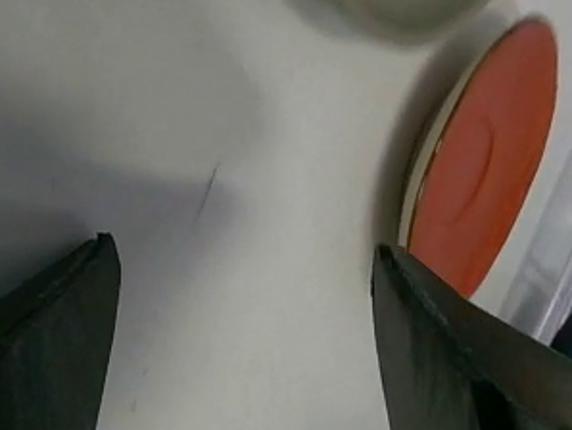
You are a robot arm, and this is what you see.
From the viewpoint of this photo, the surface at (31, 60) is 11.9 centimetres away.
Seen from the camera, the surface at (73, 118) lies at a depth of 13.1 centimetres.
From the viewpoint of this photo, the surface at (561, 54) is 35.3 centimetres away.
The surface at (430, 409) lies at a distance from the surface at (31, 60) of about 8.1 centimetres.
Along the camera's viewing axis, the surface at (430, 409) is 10.0 centimetres out.
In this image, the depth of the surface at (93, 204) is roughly 14.3 centimetres.
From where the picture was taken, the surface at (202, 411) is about 20.6 centimetres away.
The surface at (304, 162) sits 20.0 centimetres from the camera.
